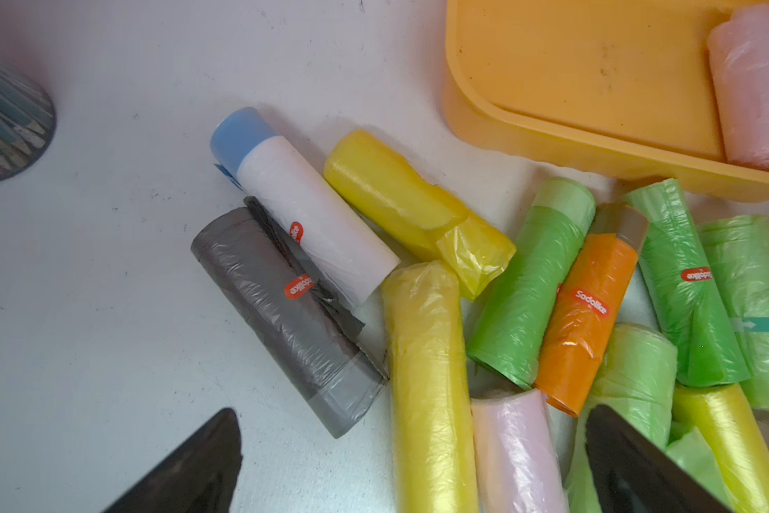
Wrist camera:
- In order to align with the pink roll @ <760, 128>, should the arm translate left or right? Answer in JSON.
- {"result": "right"}
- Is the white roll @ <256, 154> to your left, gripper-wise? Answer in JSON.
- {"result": true}
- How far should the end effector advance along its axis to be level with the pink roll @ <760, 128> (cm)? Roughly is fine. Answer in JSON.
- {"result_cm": 26}
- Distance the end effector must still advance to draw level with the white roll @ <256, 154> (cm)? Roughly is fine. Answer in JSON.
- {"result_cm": 17}
